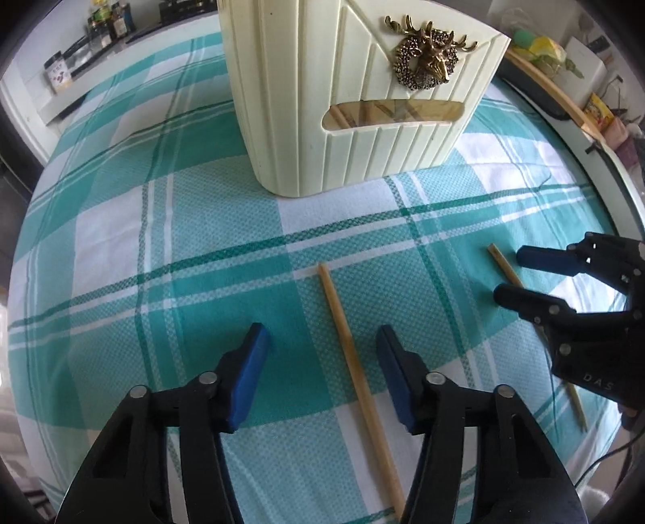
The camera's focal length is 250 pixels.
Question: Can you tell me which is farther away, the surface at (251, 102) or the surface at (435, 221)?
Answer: The surface at (435, 221).

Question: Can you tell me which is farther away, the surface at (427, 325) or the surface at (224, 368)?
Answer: The surface at (427, 325).

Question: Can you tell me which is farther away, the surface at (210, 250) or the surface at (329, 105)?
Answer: The surface at (210, 250).

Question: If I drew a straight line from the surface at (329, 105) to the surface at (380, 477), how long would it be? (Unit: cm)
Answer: 18.6 cm.

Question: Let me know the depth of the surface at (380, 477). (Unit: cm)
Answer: 9.4 cm.

